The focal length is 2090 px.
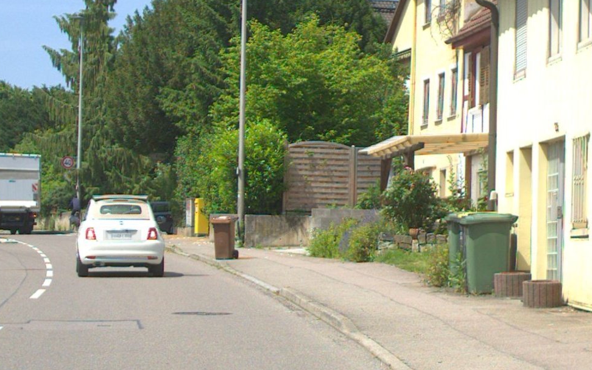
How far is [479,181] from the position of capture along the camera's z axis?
40833 millimetres

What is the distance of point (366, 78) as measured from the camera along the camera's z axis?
61373mm

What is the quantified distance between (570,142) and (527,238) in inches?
64.4

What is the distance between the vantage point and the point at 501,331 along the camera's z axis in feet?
70.1

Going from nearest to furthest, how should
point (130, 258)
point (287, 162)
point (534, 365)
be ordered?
1. point (534, 365)
2. point (130, 258)
3. point (287, 162)

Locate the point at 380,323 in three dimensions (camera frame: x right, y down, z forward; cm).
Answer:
(93, 151, 2276)

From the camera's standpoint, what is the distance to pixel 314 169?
2271 inches

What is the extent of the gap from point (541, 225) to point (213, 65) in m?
43.1

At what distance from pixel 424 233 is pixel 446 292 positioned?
11.7 m

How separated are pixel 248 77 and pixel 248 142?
607cm

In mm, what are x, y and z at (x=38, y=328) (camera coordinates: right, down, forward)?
(-2859, 1585, 23078)

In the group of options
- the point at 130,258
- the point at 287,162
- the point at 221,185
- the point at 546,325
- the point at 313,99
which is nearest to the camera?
the point at 546,325

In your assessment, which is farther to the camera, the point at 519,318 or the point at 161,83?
the point at 161,83

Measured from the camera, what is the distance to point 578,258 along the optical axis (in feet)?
86.3

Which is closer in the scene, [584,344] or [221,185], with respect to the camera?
[584,344]

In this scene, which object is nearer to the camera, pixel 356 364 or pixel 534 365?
pixel 534 365

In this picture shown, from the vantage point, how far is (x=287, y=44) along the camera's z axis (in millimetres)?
62173

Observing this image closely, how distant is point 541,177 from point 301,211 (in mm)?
29036

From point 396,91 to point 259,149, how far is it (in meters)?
13.6

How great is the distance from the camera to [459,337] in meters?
20.8

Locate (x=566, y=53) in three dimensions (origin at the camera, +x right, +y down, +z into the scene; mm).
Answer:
(3455, -1671, 26735)

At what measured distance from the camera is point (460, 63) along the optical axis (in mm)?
50246

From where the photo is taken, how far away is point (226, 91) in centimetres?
7116
